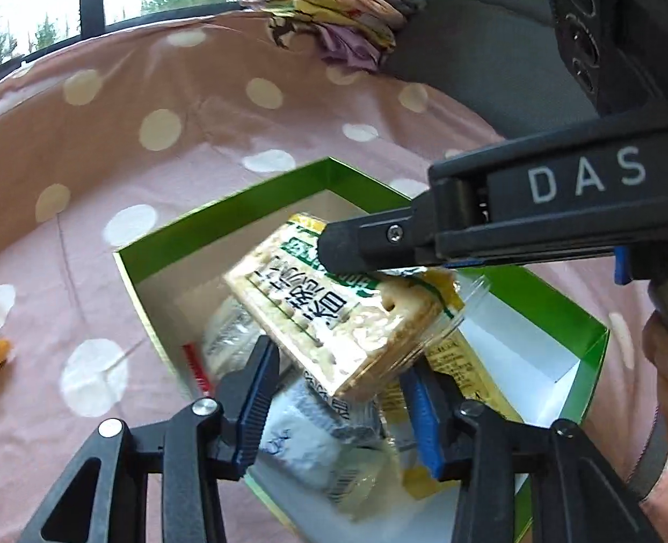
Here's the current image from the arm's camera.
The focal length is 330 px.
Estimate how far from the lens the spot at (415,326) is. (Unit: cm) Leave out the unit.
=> 9.9
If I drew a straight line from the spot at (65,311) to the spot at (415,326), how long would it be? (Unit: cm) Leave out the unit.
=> 30.8
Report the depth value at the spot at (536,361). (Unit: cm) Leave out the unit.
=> 21.5
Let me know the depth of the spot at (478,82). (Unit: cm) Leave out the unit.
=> 52.5
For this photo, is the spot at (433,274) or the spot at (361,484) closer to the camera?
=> spot at (433,274)
